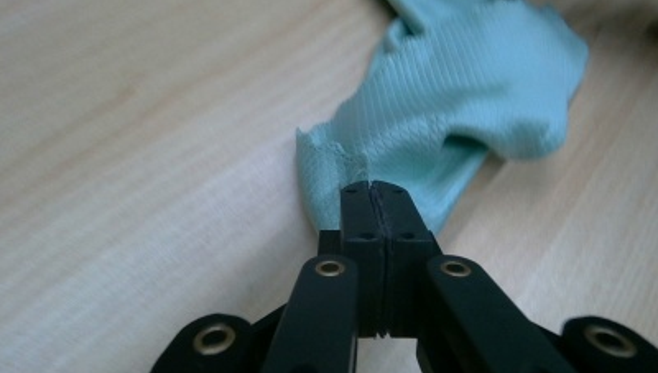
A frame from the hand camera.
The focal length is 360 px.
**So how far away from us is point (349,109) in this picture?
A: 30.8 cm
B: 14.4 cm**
B: 14.4 cm

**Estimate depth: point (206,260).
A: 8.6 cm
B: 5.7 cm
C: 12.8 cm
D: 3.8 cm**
C: 12.8 cm

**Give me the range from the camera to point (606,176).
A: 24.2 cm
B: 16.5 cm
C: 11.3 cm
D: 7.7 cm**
B: 16.5 cm

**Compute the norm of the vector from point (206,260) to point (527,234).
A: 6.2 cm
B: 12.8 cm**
B: 12.8 cm

